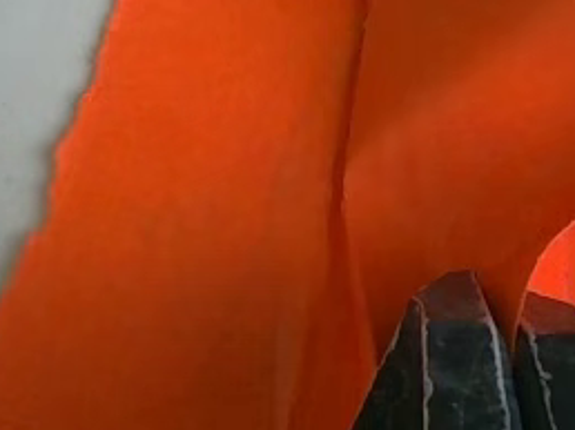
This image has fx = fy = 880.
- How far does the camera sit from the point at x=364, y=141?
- Roughly 12 cm.
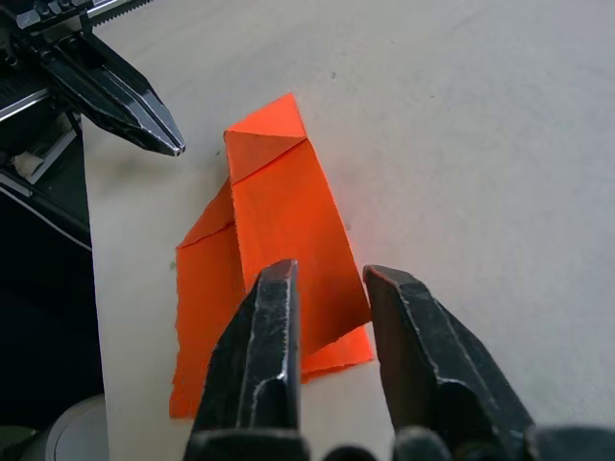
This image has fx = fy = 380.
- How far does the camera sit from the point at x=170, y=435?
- Roughly 13 cm.
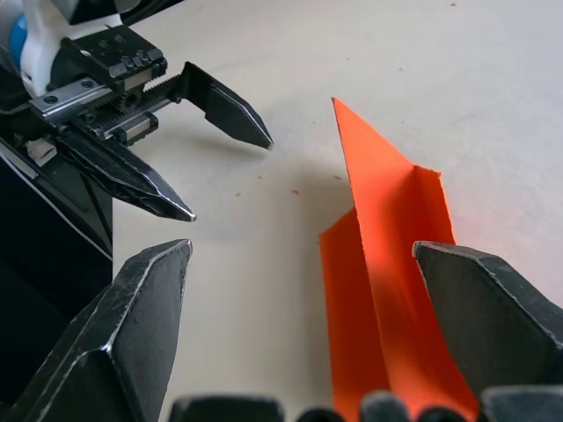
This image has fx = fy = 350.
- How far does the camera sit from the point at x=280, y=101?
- Roughly 25 cm.
